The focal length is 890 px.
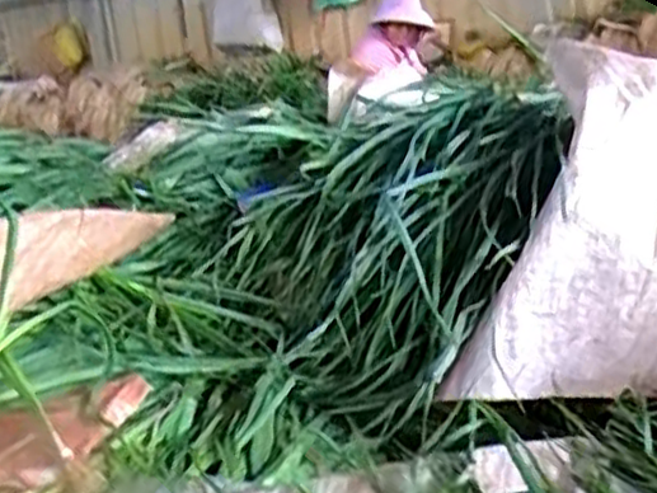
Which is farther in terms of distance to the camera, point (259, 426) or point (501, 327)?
point (501, 327)

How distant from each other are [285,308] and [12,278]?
14.20 inches

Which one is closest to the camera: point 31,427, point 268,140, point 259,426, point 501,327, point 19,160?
point 31,427

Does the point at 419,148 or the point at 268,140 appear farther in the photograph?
the point at 268,140

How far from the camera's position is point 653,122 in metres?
1.035

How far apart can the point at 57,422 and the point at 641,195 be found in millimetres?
653

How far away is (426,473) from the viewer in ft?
2.300

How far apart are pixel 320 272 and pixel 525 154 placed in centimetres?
28.5

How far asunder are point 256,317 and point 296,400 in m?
0.163

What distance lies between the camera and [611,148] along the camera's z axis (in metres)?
1.004

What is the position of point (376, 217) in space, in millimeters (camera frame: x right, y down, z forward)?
(56, -33, 1035)

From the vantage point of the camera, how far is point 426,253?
3.375ft

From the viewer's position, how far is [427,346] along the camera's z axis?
3.189ft

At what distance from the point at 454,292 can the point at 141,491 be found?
0.435m

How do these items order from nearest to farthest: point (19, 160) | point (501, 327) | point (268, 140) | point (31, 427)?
point (31, 427) → point (501, 327) → point (19, 160) → point (268, 140)

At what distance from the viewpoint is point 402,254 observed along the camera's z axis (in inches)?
40.55

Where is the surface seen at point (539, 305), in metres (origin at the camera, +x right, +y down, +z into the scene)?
(0.227, 0.064, 0.955)

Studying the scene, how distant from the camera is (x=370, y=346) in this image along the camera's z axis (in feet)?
3.297

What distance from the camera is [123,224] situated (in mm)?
987

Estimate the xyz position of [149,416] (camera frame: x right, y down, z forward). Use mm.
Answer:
(-169, 160, 851)

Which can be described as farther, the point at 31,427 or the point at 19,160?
the point at 19,160

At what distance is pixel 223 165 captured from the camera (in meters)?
1.269

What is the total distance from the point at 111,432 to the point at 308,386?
25.1 centimetres
